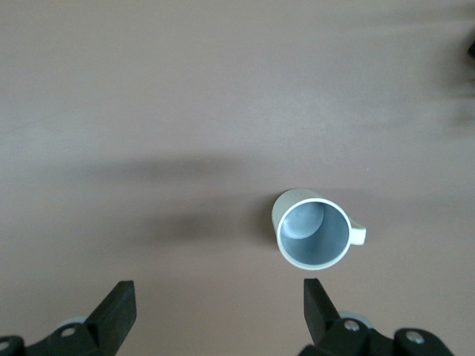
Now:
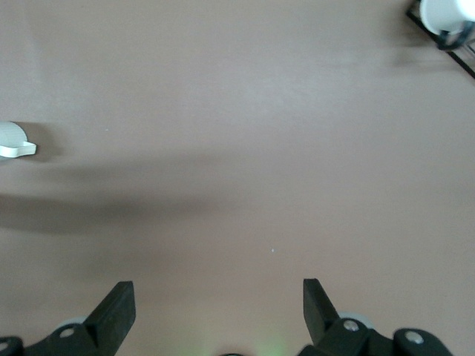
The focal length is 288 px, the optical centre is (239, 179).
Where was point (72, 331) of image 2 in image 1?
on the gripper
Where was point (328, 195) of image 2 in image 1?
[360, 306]
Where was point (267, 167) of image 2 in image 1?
[271, 269]
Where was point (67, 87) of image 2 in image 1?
out of view
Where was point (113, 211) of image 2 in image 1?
hidden
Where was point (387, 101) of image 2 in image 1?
[443, 175]
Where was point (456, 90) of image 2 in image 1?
out of view
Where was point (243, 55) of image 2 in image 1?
[232, 115]
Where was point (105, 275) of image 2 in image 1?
out of view
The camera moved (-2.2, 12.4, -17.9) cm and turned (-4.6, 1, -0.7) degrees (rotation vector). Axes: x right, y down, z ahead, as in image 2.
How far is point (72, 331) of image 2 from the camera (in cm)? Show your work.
Same point in image 1: it moves with the camera, so can't triangulate
Depth by eye ≈ 10.4 cm
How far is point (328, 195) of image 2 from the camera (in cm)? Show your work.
Same point in image 1: (360, 306)
Lens distortion: small
Without the rotation = (360, 306) rotated by (4.6, -1, 0.7) degrees = (349, 280)
Disparity in y = 280 - 195 = 85 px
Pixels from centre = 280 - 179 = 101 px
Depth = (focal length * move down - pixels from centre * move ahead) / disparity = (288 * 12.4 - 101 * (-17.9)) / 85 = (3571.2 - (-1807.9)) / 85 = 5379.1 / 85 = 63.3 cm
